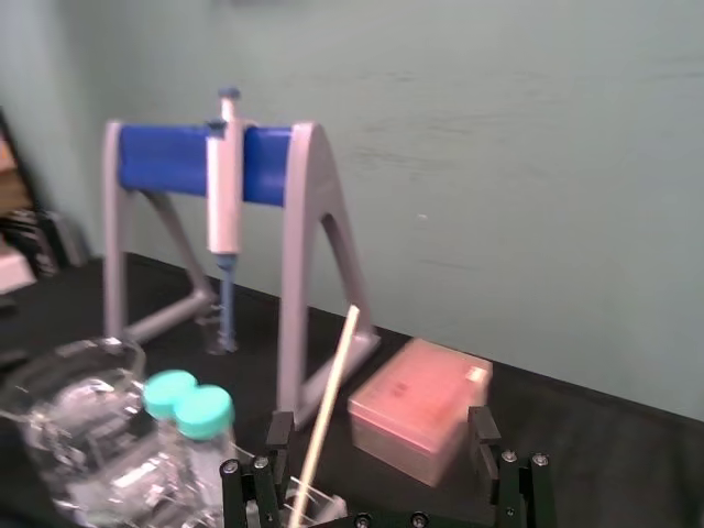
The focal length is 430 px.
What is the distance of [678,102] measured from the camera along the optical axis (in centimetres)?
53.0

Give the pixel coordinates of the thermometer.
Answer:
[327, 407]

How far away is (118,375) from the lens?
359 millimetres

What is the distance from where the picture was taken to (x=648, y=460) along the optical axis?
1.184 ft

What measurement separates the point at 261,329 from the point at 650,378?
60.8 centimetres

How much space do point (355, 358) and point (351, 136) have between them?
469 millimetres

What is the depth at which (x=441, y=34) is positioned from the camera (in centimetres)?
64.9

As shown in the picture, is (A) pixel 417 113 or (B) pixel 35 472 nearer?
(B) pixel 35 472

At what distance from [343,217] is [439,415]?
0.659 feet

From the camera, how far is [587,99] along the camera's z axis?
579 millimetres

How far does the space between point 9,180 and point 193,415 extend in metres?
1.795

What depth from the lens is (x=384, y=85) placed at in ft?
2.397

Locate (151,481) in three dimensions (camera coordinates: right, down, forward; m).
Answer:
(-0.153, 0.157, 0.321)

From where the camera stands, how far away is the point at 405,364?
1.353 feet

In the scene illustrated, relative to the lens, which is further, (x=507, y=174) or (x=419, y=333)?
(x=419, y=333)

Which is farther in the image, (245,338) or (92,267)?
(92,267)

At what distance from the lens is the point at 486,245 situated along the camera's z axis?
2.441ft

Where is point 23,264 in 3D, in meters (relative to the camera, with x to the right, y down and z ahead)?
(-1.196, -0.023, 1.542)
